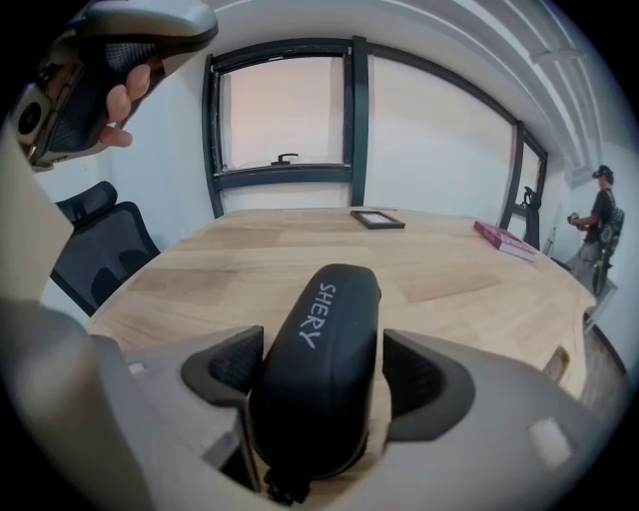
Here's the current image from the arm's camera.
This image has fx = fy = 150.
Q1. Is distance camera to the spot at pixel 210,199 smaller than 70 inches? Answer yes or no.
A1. Yes

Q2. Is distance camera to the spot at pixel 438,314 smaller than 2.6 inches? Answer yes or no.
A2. No

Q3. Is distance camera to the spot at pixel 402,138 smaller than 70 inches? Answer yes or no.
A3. Yes

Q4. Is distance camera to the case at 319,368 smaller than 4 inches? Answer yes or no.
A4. Yes

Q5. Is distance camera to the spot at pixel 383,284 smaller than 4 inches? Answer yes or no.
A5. No

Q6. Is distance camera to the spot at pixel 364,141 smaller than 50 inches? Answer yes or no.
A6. Yes

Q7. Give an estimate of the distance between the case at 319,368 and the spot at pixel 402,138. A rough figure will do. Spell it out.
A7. Forty-seven inches

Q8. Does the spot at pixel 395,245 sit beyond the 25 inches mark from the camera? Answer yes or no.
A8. No

